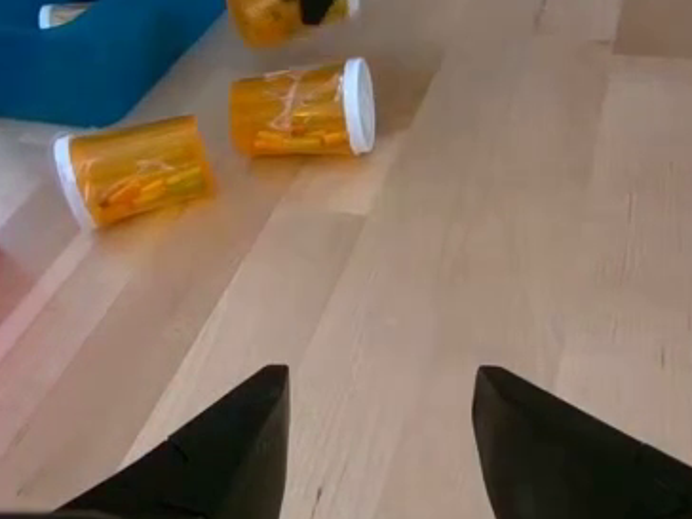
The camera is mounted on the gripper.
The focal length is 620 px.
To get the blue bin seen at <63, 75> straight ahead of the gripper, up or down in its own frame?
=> You'd move up.
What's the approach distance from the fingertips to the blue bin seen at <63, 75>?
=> Around 27.6 centimeters forward.
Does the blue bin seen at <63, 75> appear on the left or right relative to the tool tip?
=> For the blue bin seen at <63, 75>, it's left.
